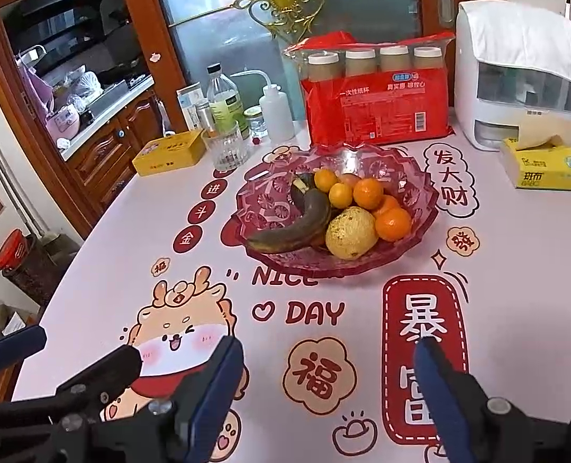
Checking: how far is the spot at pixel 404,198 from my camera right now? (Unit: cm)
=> 44.0cm.
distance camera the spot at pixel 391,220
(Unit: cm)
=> 36.8cm.
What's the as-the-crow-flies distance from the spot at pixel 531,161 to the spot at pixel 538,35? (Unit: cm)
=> 23.3cm.
